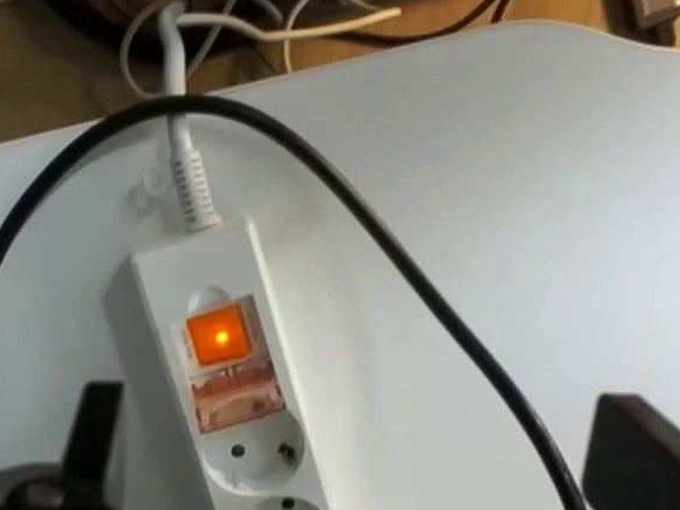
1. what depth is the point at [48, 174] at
~12.9 in
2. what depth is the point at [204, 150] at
~13.7 in
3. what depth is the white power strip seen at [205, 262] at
~12.5 in
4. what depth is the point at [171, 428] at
~14.2 in
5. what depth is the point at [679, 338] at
~15.5 in
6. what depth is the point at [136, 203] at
~13.6 in
